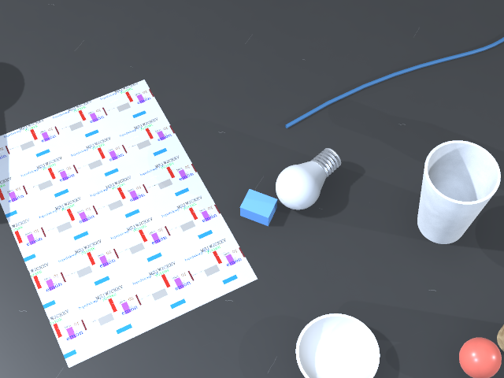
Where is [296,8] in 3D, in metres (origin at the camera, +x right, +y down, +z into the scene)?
(0.057, -0.232, 1.060)

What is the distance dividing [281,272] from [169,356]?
0.478 ft

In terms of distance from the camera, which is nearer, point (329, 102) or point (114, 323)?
point (114, 323)

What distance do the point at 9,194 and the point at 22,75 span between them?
16.9 cm

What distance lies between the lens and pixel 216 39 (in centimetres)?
103.2

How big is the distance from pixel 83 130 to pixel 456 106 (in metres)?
0.440

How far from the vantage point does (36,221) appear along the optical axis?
89.8cm

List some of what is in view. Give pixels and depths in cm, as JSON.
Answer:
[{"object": "block", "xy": [258, 207], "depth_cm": 88.7}, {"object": "bulb", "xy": [305, 179], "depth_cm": 87.1}]

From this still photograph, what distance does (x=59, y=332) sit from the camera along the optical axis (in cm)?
83.2

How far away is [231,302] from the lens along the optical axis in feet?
2.790

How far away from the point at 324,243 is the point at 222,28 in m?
0.325

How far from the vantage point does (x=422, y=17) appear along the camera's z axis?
1.052 meters

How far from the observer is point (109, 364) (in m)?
0.816

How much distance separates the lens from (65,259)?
0.875 m

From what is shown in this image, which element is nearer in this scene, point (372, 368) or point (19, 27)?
point (372, 368)

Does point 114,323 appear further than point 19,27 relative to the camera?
No

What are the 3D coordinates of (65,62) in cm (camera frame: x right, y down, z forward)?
(-22.8, -15.5, 101.3)

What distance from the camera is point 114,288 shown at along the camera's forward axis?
33.76 inches
